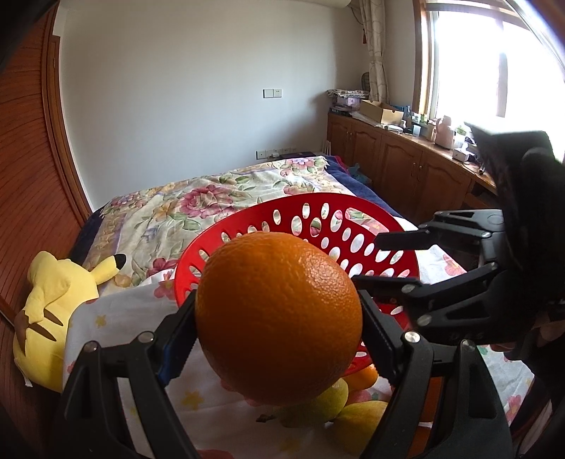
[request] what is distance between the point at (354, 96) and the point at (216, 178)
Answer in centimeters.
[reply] 145 cm
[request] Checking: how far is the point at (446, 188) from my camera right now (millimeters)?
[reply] 1005 mm
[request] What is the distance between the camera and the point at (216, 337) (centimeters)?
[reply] 7 cm
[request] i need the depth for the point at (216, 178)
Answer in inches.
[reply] 45 in
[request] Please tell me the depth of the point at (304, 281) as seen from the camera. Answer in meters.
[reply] 0.08 m
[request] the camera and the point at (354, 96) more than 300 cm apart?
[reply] No
